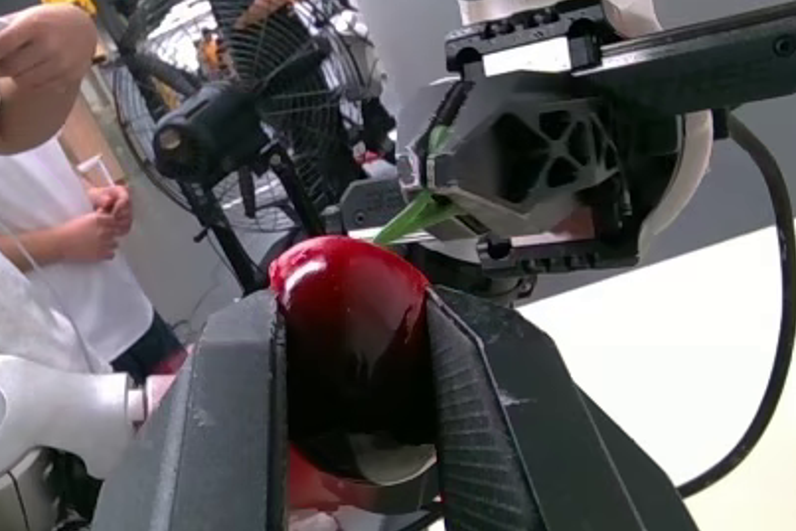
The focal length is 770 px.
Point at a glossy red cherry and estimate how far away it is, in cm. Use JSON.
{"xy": [350, 299], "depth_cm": 9.4}
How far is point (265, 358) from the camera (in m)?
0.08
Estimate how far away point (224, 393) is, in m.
0.07
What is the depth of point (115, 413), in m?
0.32
